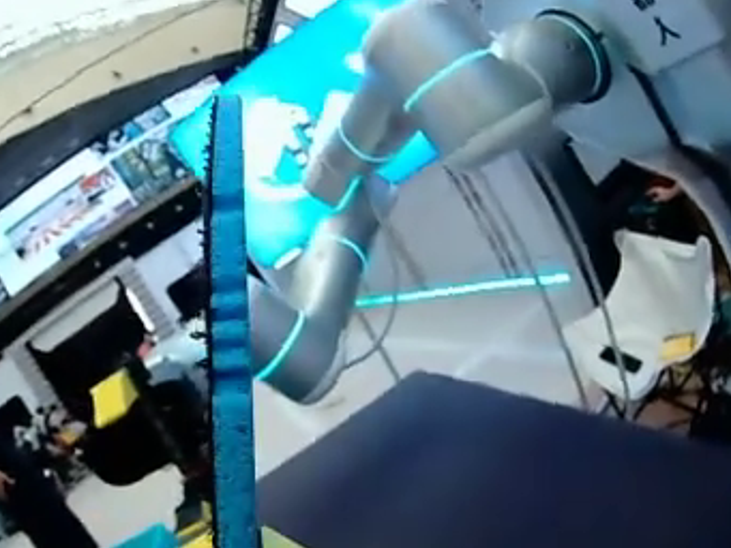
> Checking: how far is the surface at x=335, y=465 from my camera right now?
~0.869 m
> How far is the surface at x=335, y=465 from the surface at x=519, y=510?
~0.475 m
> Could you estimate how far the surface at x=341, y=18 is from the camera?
~1.412 m
